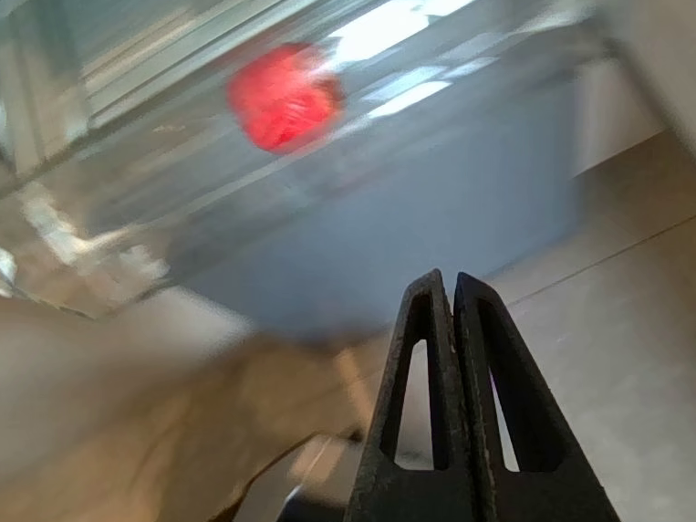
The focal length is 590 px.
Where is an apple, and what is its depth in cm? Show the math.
Pixel: (283, 95)
Edges: (239, 124), (334, 74)
Size in the image = sqrt((334 - 239)^2 + (124 - 74)^2) = 107 px
Real size: about 7.6 cm
Depth = focal length * real size / size in the image = 590 * 7.6 / 107 = 41.9 cm
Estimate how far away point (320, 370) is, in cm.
133.2
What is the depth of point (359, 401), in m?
1.292
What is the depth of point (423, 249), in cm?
100.9
